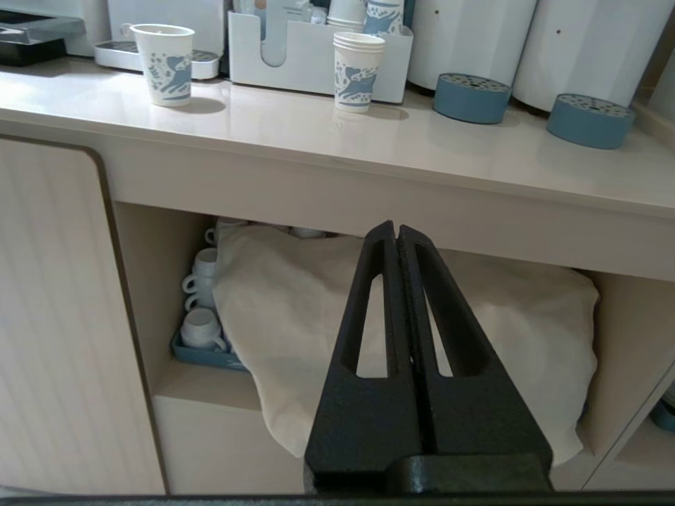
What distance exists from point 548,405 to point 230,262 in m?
0.63

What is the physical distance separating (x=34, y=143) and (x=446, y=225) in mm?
502

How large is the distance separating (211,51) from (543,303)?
0.71 m

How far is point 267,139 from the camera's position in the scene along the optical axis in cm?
55.2

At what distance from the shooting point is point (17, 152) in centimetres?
56.8

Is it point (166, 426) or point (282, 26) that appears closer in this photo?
point (282, 26)

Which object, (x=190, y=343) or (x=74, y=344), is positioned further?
(x=190, y=343)

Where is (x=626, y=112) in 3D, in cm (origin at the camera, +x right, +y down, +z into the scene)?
(44.8, -21.9, 69.5)

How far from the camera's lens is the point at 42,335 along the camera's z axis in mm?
741

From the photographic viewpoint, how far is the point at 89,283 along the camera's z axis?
2.200 feet

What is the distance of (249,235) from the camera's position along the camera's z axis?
87.1cm

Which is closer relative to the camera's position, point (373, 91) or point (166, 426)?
point (373, 91)

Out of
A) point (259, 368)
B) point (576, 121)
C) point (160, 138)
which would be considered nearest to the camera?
point (160, 138)

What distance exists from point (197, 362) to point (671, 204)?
31.33 inches

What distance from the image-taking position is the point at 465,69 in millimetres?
774

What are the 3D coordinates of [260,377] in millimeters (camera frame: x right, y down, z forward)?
(-133, 215, 807)

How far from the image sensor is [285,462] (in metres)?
0.89

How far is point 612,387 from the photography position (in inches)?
30.65

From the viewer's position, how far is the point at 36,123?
0.55 meters

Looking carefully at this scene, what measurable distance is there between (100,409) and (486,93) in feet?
2.77

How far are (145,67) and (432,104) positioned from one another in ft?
1.46

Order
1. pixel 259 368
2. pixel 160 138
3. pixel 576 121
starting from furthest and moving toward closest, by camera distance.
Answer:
pixel 259 368, pixel 576 121, pixel 160 138

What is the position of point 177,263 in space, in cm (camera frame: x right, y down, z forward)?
(-29.1, 1.9, 85.7)
